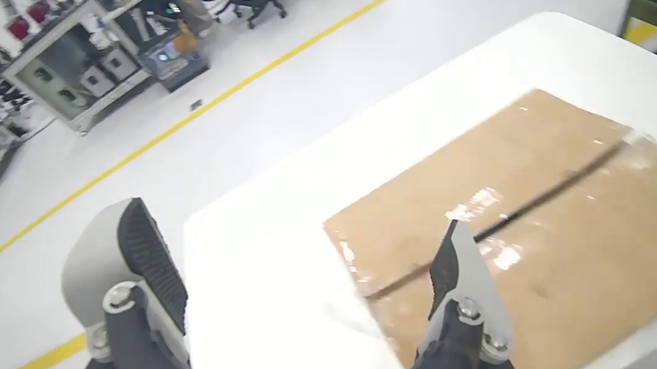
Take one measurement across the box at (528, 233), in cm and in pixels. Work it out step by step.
Real span: about 24.0 cm
Opposite edges: (465, 133), (603, 352)
Span in pixels = sqrt((603 - 465)^2 + (352 - 133)^2) = 259 px
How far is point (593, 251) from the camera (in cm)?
23.2
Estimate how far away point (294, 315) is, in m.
0.462
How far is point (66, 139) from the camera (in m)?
3.479
